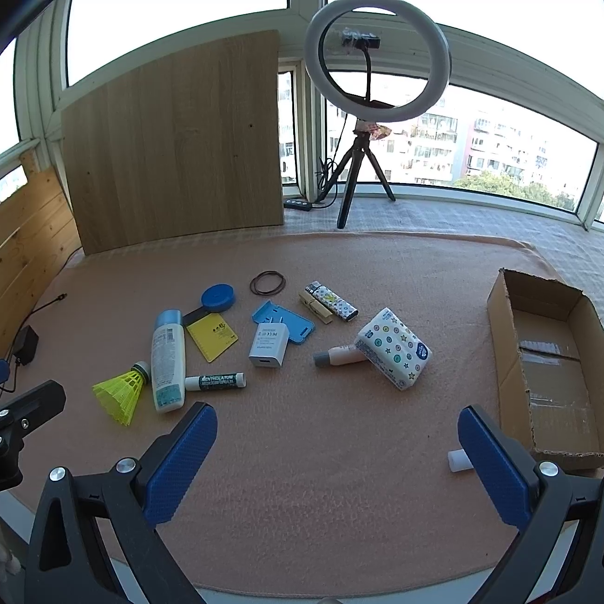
- Of the two objects the patterned tissue pack seen at (393,346) and the white charger seen at (268,346), which is shorter lengthwise in real life?
- The white charger
- Against the patterned tissue pack seen at (393,346) as a reference, what is the depth of the tripod seen at (359,146) relative to the camera? Answer farther or closer.
- Farther
- Across the image, toward the patterned tissue pack seen at (393,346), which way does the white charger seen at (268,346) need to go? Left or right?
- Right
- Tell me: right or left, which way does the small white cap seen at (459,460) have to move to be centred across the width of the photo?
- Left
